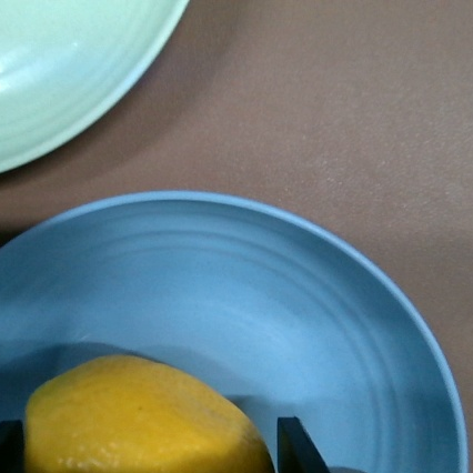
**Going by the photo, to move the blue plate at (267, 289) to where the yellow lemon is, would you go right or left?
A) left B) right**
A) left

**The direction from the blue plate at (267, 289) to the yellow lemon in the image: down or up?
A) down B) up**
A) down

